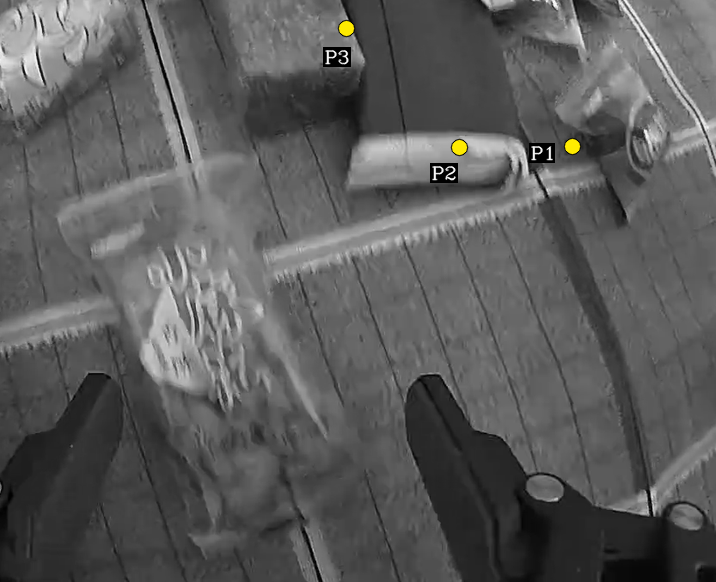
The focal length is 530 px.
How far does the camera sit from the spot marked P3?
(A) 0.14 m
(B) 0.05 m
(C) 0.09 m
(A) 0.14 m
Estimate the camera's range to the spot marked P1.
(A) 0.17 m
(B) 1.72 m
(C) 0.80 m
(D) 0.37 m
(A) 0.17 m
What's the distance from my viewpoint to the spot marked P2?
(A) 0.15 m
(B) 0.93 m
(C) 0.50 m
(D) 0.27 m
(A) 0.15 m
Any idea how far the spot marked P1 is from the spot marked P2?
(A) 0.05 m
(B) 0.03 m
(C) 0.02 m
(A) 0.05 m
